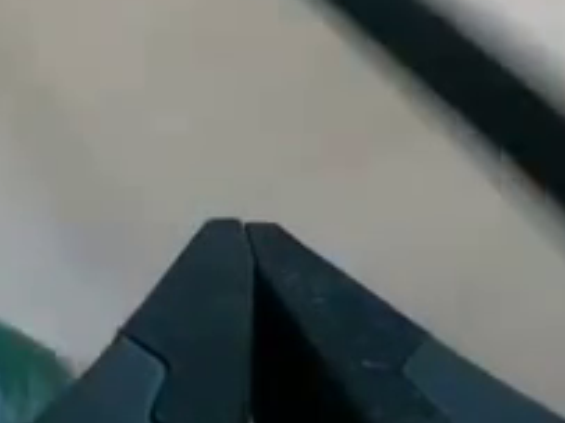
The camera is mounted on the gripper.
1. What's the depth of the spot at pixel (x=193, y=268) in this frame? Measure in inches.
3.5 inches
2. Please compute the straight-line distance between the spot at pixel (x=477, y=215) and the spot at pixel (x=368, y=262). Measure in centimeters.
3.6 centimeters
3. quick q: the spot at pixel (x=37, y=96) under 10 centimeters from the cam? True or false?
false
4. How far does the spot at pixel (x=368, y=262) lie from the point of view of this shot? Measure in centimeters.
29.0 centimeters
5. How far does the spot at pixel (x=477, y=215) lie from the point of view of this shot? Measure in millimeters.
286 millimeters
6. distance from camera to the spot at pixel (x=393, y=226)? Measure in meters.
0.292 meters
